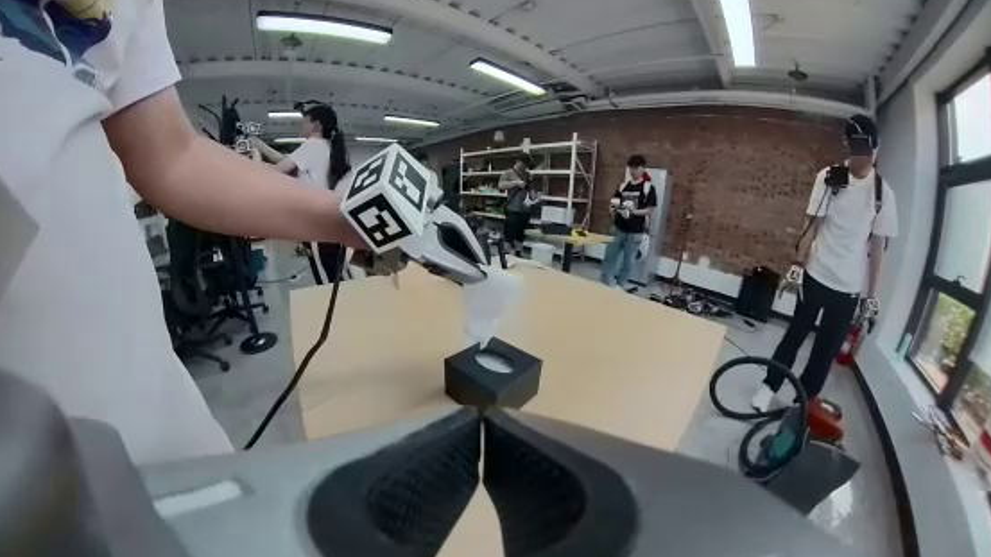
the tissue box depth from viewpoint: 37.2 centimeters
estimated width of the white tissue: 6.5 centimeters
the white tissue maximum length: 10.0 centimeters
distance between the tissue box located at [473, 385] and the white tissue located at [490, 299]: 12.9 centimeters
